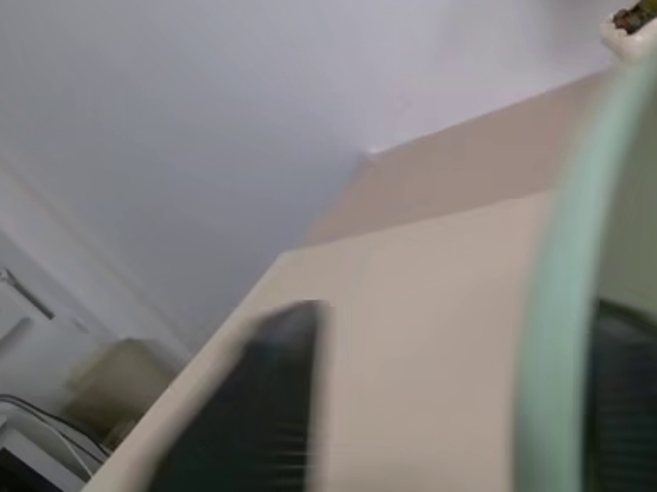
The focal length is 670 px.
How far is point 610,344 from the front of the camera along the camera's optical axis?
7.5 centimetres

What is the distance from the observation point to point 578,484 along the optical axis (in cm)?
7.1

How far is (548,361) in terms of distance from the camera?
7.7cm

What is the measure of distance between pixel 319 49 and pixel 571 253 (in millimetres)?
807

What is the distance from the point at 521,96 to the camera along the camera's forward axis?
0.745 metres

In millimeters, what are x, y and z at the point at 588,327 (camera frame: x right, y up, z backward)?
(31, -10, -77)

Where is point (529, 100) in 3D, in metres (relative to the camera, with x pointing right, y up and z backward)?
(0.226, 0.163, -0.738)

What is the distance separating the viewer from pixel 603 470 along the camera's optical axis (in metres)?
0.067

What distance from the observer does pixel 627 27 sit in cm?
53.8

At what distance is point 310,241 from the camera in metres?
0.850

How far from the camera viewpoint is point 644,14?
535mm

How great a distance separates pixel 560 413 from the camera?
0.243 feet

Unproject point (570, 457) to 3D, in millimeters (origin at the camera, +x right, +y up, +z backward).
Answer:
(27, -24, -72)
